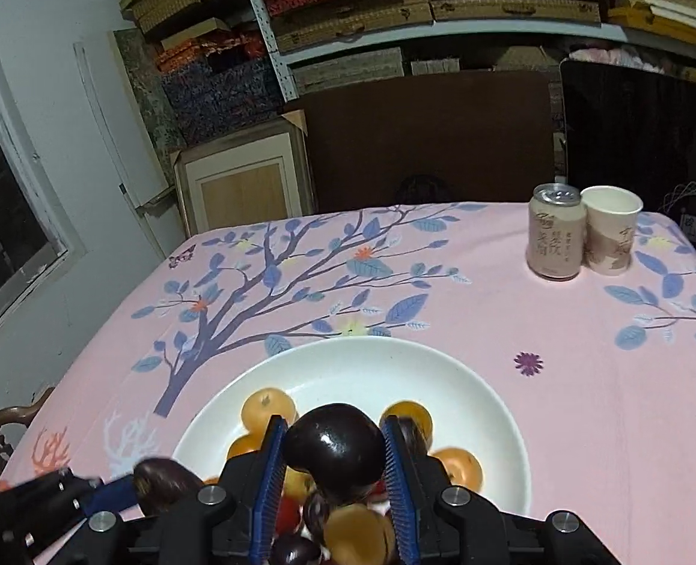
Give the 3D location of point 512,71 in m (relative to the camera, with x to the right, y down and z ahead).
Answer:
(0.505, -0.670, 0.930)

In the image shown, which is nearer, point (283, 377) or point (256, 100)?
point (283, 377)

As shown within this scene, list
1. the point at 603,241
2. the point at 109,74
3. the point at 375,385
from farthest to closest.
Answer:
the point at 109,74, the point at 603,241, the point at 375,385

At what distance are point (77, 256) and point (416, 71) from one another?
140.3 cm

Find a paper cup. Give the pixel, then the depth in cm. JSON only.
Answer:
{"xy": [611, 230], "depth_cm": 31.3}

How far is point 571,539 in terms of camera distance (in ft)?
0.175

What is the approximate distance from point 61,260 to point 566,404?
5.069 feet

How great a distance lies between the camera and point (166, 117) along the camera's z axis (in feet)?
4.785

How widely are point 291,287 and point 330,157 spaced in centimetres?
93.3

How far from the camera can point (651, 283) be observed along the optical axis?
314mm

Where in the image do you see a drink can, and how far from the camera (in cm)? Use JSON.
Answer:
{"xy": [553, 233], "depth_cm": 33.6}

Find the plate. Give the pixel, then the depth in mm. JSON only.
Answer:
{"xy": [452, 380], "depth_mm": 262}

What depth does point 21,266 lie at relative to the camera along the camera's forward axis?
98.8 centimetres

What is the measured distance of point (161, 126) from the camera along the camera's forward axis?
144.2cm

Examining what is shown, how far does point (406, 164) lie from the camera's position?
121.4cm

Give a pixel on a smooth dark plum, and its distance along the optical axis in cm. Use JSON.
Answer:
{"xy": [333, 452], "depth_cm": 9.5}

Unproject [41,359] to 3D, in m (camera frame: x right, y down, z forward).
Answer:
(-1.121, 0.236, 0.989)

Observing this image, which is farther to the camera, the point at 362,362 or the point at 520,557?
the point at 362,362

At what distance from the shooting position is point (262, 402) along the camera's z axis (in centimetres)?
26.8

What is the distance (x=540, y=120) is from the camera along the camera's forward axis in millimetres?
978

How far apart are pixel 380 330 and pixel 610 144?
101.3 centimetres
